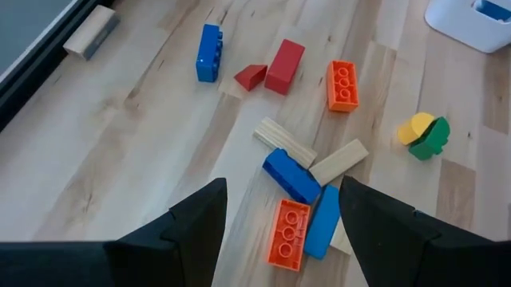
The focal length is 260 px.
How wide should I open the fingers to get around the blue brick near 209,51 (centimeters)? 2.7
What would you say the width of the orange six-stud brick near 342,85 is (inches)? 1.5
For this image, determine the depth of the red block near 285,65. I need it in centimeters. 31.8
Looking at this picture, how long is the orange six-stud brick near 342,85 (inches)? 2.8
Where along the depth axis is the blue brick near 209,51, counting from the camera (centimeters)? 30.9
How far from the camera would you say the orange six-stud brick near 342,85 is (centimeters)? 33.8
